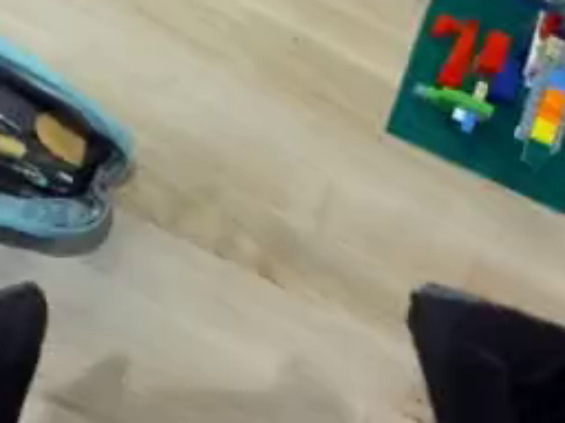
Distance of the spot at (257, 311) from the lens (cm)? roughly 55.6 centimetres
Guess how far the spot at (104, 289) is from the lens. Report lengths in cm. roughly 53.1 centimetres
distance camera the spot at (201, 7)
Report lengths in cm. roughly 59.7 centimetres
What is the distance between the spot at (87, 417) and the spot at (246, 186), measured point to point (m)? roughly 0.193 metres
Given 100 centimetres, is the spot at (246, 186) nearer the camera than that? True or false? true
